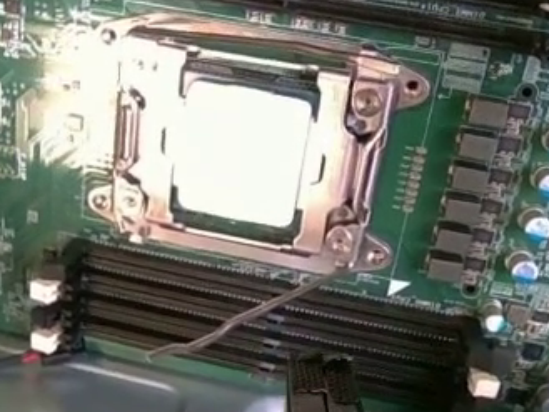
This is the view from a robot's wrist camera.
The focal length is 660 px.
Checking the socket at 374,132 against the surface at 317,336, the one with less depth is the socket at 374,132.
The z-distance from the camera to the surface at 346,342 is twenty-three centimetres.
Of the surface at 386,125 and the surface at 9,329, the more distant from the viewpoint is the surface at 9,329.
